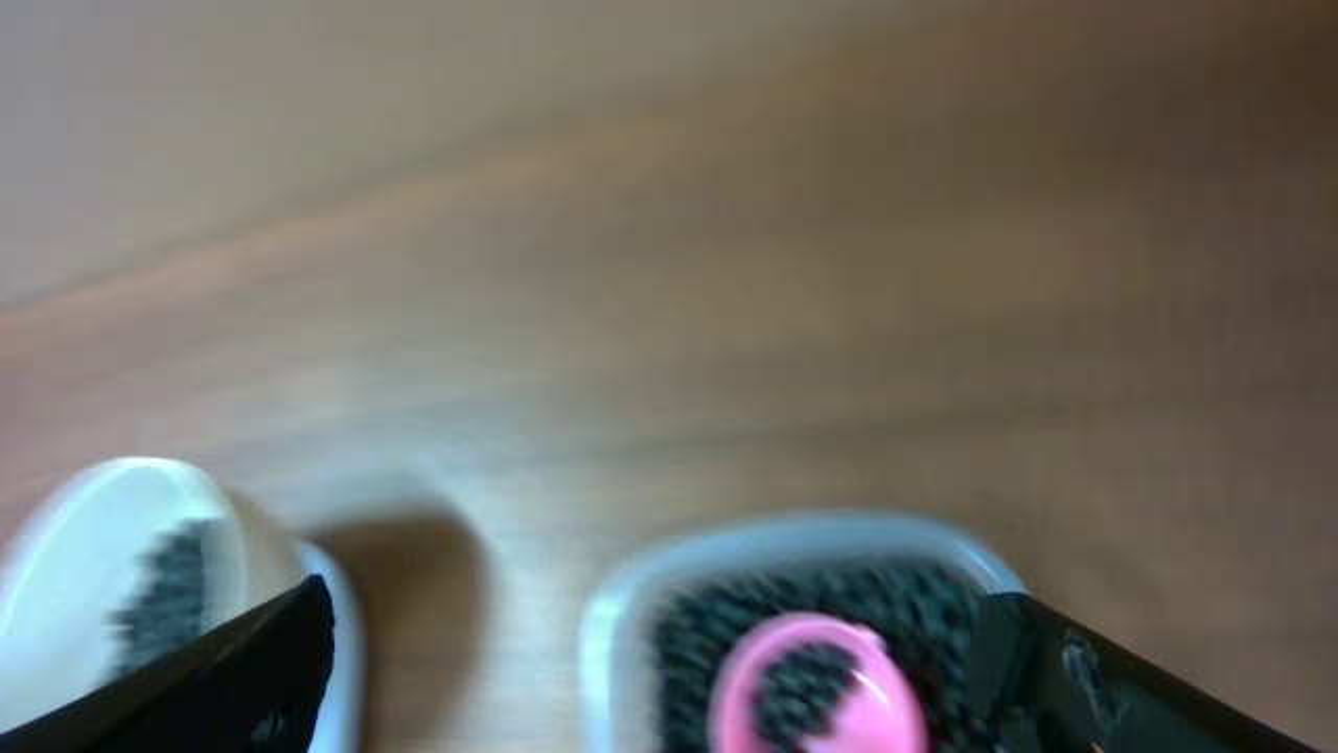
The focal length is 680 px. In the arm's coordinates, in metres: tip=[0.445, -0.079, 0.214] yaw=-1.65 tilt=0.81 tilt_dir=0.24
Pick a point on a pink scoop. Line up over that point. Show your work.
Pink scoop: pixel (874, 718)
Spot straight below the gripper: (818, 614)
Gap right in the image ≈ 0.018 m
Gap up in the image ≈ -0.038 m
Image right, in the arm's axes = (cos(yaw), sin(yaw)) = (cos(-1.65), sin(-1.65)) = (-0.079, -0.997)
Image up, in the arm's axes = (-sin(yaw), cos(yaw)) = (0.997, -0.079)
Move = gap right × image right + gap up × image up = 0.018 × (-0.079, -0.997) + (-0.038) × (0.997, -0.079) = (-0.039, -0.015) m
Goal = tip + move = (0.445, -0.079) + (-0.039, -0.015) = (0.406, -0.094) m
Length of the move = √((-0.039)² + (-0.015)²) = 0.042 m
Lined up before moving (within 0.02 m)? 0.042 ≥ 0.02, so no
